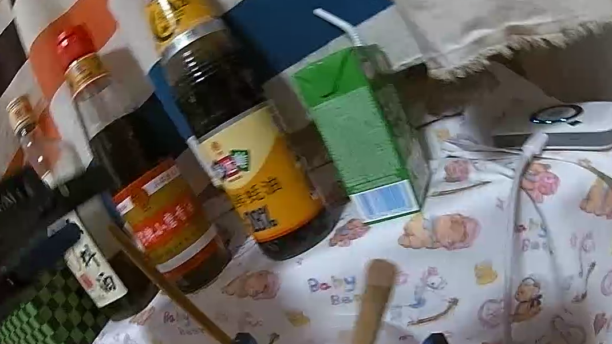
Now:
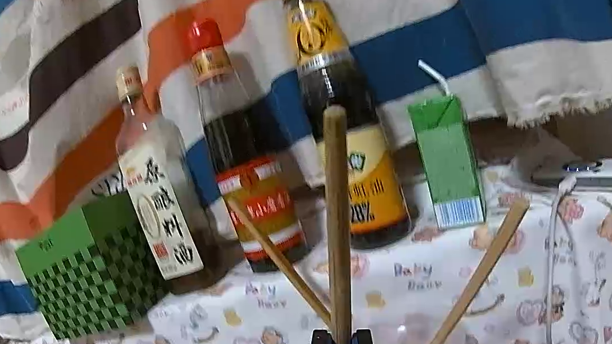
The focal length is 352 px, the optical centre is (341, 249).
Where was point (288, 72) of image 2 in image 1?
[155, 64]
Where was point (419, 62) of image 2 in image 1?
[317, 11]
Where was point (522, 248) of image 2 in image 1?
[476, 240]
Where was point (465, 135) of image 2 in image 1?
[375, 101]
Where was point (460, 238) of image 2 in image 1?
[387, 237]
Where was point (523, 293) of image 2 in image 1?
[484, 292]
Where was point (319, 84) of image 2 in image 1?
[184, 71]
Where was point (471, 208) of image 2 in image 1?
[399, 194]
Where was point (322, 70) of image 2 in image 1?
[183, 54]
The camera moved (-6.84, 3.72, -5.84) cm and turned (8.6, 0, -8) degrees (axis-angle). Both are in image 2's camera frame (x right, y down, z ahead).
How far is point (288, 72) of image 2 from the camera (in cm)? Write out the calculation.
Same point in image 1: (155, 64)
Lens distortion: too large to triangulate
Depth ≈ 28.6 cm
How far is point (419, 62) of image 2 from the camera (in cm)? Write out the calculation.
Same point in image 1: (317, 11)
Lens distortion: too large to triangulate
Depth ≈ 28.6 cm
